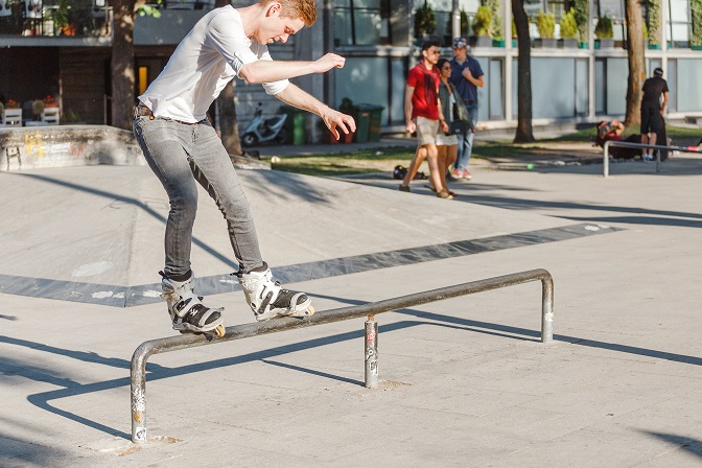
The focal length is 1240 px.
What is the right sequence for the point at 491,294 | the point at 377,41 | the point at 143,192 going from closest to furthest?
the point at 491,294 → the point at 143,192 → the point at 377,41

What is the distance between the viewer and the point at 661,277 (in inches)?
435

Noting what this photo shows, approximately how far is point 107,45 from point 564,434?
98.2 ft

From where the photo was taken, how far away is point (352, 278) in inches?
454

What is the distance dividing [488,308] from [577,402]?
3.21 metres

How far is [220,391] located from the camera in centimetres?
705

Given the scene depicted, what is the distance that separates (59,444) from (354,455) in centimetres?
143

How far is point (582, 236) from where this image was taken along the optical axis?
1433 cm

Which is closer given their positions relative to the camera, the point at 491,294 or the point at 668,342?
the point at 668,342

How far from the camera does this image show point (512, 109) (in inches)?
1771

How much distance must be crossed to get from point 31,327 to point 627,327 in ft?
14.3

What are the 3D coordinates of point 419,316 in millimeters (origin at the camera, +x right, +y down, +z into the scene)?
(533, 639, 9658)

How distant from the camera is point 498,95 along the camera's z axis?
44.6m

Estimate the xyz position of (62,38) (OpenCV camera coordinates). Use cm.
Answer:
(-769, -521, 3304)

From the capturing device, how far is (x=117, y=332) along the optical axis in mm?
8974

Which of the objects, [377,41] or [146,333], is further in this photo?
[377,41]

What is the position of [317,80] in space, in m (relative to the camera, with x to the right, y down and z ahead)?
(-1.04, -4.70, 38.00)

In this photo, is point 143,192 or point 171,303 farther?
point 143,192

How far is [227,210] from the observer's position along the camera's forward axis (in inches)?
254

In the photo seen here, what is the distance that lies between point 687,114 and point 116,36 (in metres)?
33.7

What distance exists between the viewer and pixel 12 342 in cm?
865

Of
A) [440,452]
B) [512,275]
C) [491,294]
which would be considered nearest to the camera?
[440,452]

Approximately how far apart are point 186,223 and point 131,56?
20312mm
